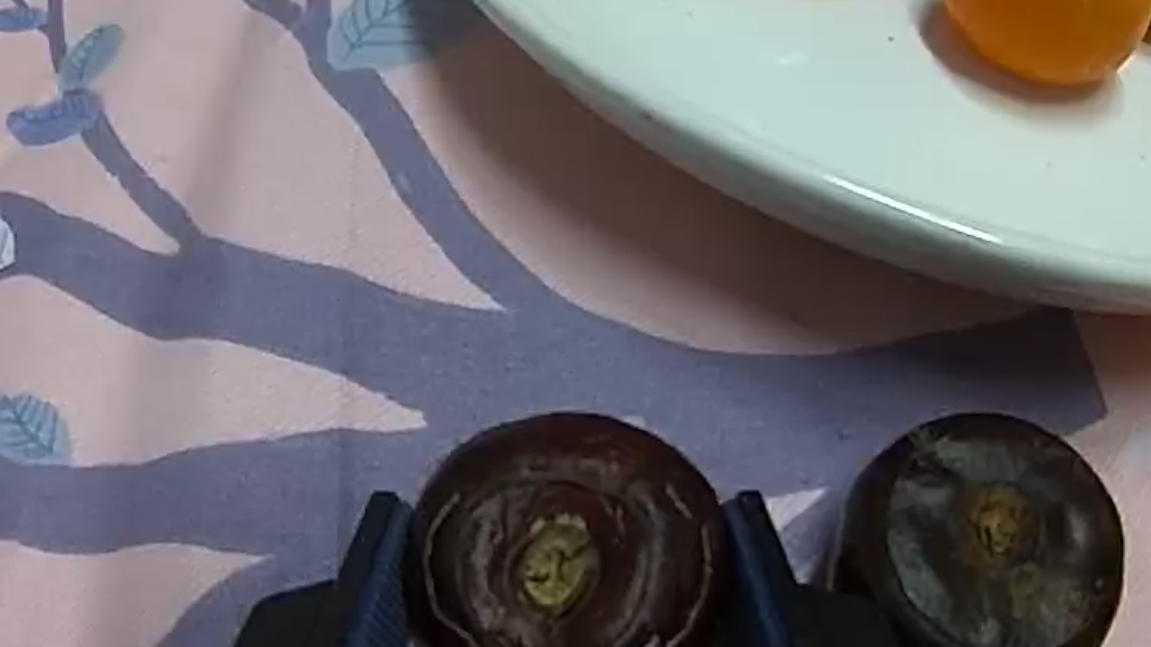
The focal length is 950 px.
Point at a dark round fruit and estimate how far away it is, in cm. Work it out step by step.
Position in the image: (565, 545)
Opposite edges: (409, 556), (719, 581)
Span in pixels = √((719 - 409)² + (581 - 556)²) = 311 px
True span ≈ 3.7 cm
Depth = focal length · true span / span in pixels = 950 · 3.7 / 311 = 11.3 cm
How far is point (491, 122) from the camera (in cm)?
17.9
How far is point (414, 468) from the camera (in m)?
0.14
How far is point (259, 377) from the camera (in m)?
0.15
